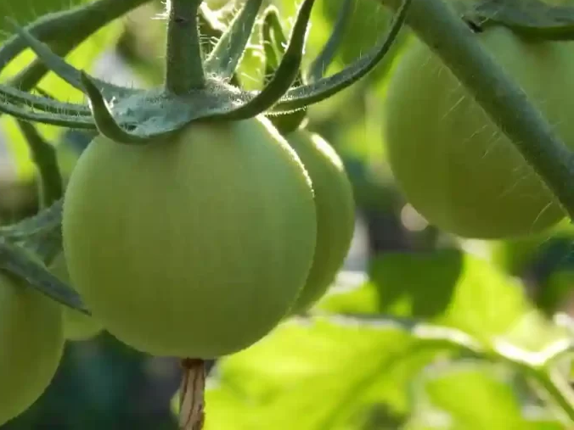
Prompt: I need to know if the green tomato at <189, 236> is closer than 0.09 meters to the camera.
Response: no

Prompt: I need to know if the green sepal at <7, 88> is closer than 0.1 meters to the camera.
Response: no

Prompt: I need to know if the tomato calyx at <180, 86> is closer than 0.3 meters to the camera.
Response: yes

Prompt: I need to know if the spot at pixel <456, 221> is closer than 0.43 meters to the camera.
Response: yes

Prompt: I need to know if the spot at pixel <204, 85> is closer than 0.47 meters to the camera.
Response: yes

Prompt: I need to know if the spot at pixel <232, 270> is closer than 0.15 meters to the camera.
Response: no

Prompt: Camera-to-spot at pixel <521, 68> range, in meters?
Response: 0.249 meters

